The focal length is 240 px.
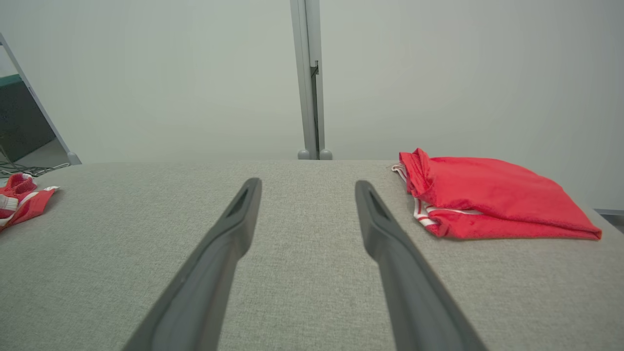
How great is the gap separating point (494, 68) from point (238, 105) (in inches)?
26.84

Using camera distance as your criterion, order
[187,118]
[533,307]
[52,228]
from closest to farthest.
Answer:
[533,307] < [52,228] < [187,118]

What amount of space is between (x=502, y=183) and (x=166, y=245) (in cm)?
43.3

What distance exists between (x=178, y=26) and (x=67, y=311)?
0.673 meters

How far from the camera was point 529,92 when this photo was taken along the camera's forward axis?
56.6 cm

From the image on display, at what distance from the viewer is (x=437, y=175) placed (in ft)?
1.023

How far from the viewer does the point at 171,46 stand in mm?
652

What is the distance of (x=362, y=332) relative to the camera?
192 millimetres

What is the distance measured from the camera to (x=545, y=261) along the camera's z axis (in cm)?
23.3

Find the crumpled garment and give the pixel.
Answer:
[19, 200]

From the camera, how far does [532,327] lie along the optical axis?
0.602 feet

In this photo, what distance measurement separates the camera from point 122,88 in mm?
748

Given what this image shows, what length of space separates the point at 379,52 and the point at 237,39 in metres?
0.366

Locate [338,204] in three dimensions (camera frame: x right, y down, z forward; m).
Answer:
(0.040, 0.044, 0.328)

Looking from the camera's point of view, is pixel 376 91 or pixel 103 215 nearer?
pixel 103 215

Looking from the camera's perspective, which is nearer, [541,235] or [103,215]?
[541,235]

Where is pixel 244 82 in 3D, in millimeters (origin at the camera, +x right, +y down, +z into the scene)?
(-183, -257, 675)

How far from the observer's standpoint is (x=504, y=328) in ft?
0.608
